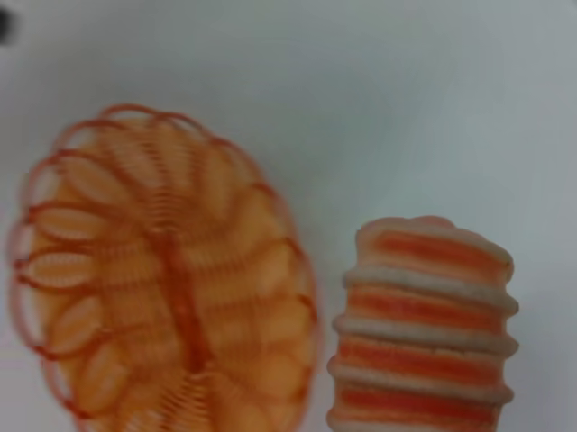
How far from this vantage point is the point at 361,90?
0.338m

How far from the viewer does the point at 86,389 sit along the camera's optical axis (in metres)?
0.277

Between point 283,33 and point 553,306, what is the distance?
0.229m

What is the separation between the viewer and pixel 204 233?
1.001ft

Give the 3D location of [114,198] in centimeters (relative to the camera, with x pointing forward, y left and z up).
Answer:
(30.1, 9.9, 1.0)

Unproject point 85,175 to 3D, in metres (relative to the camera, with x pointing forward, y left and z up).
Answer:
(0.301, 0.114, 0.023)

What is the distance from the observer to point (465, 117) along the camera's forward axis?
0.339m

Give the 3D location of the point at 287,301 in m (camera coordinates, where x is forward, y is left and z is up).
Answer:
(0.303, 0.004, -0.047)

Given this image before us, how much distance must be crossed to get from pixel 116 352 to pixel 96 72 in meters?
0.164

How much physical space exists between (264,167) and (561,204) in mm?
179

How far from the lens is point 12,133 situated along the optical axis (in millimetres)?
315

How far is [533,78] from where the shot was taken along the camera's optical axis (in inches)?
13.70

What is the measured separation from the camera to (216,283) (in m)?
0.301

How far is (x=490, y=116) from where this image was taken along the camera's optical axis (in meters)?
0.340

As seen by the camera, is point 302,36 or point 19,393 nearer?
point 19,393

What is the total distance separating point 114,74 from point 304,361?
0.201 metres

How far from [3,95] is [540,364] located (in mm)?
344

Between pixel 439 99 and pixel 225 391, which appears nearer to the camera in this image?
pixel 225 391

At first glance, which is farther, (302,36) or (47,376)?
(302,36)

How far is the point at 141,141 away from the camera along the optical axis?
309 mm

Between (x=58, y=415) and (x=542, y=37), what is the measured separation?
364 mm
